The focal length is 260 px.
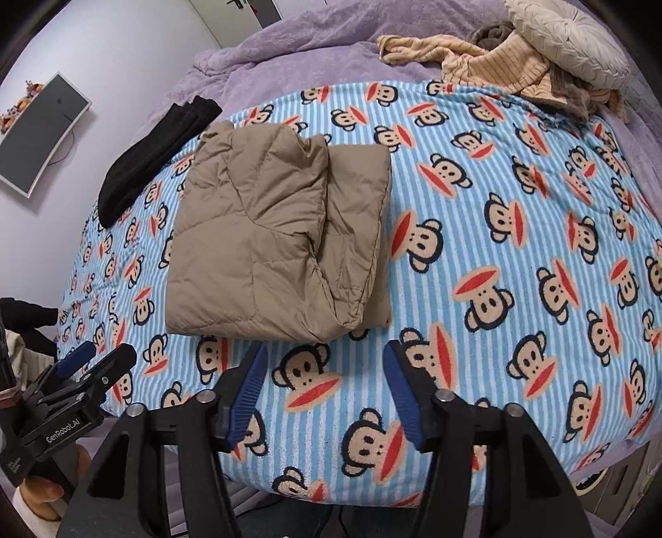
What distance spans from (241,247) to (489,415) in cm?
24.1

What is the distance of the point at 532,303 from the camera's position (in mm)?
246

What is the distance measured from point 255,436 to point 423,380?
255 mm

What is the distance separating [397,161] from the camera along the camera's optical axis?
0.364 meters

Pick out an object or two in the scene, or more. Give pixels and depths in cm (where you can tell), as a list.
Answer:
- blue striped monkey-print blanket (517, 257): 26.8 cm
- monitor (41, 128)
- tan puffy jacket (273, 248): 23.7 cm

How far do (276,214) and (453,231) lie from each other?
0.227 meters

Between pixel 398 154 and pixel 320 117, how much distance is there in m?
0.198

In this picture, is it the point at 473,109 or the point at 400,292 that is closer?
the point at 400,292

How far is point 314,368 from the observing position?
0.283 meters

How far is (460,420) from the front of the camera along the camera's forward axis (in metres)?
0.066

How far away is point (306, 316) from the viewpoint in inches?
8.49

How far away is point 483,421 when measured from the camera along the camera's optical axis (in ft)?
0.223

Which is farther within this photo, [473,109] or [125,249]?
[125,249]

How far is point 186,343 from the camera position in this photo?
1.144 ft

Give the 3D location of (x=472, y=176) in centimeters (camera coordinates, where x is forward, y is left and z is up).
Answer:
(31.8, -22.7, 16.4)

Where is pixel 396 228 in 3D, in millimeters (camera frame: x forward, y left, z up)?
(325, -95, 72)

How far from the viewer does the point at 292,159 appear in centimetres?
26.4

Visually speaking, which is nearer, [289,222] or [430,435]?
[430,435]
